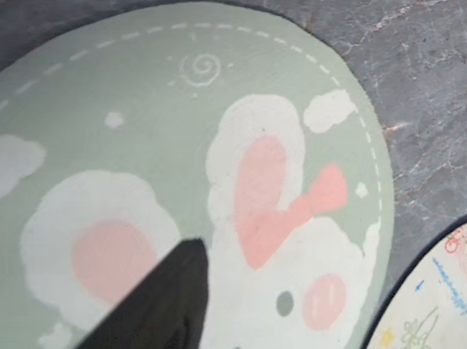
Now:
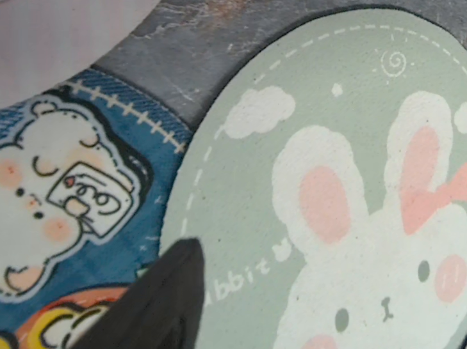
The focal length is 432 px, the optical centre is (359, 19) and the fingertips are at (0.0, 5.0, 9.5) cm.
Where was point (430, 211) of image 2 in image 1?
[283, 234]
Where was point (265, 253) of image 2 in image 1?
out of view
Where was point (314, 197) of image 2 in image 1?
[99, 261]
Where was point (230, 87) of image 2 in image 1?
out of view
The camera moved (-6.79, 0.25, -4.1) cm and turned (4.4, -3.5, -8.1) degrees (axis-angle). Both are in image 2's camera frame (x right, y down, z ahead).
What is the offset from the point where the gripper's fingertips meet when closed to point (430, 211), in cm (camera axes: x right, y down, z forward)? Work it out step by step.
Match in image 1: (283, 234)
Lens distortion: small
Corrected for the turn = (283, 234) rotated by (-4.4, 3.5, 8.1) degrees = (275, 263)
Disparity in x = 275 - 430 = -155 px
Pixels from centre = 275 - 359 = -84 px
Depth = (focal length * move right - pixels from centre * move ahead) / disparity = (432 * (-6.79) - (-84) * (-4.1)) / (-155) = (-2933.28 - 344.4) / (-155) = -3277.68 / (-155) = 21.1 cm
Right of the camera ~ 3.5 cm
Down from the camera ~ 8.8 cm
From the fingertips = (right, down, depth) - fingertips = (3.5, 8.8, 21.1) - (0.0, 5.0, 9.5) = (3.5, 3.8, 11.6) cm
Is that point where the fingertips would close? no
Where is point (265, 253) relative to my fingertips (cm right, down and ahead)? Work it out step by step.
Match in image 1: out of view, so can't triangulate
Estimated depth ~ 17.2 cm
Right of the camera ~ -3.8 cm
Down from the camera ~ 8.8 cm
From the fingertips = (right, down, depth) - fingertips = (-3.8, 8.8, 17.2) - (0.0, 5.0, 9.5) = (-3.8, 3.8, 7.7) cm
Is that point where the fingertips would close? no
